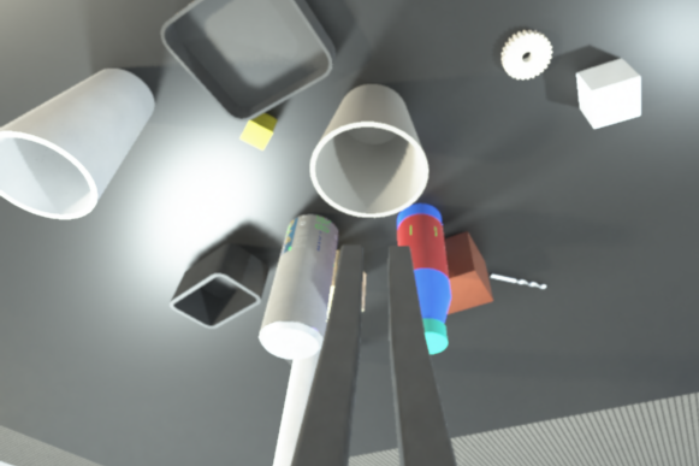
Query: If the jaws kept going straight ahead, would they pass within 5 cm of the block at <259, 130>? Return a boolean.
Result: False
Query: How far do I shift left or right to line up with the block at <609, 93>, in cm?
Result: 16.9 right
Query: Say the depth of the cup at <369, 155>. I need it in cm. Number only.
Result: 36.9
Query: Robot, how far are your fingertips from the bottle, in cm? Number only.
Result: 24.1
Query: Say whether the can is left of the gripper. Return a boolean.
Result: True
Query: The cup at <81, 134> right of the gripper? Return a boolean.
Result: False
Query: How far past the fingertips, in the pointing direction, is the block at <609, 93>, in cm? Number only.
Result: 20.1
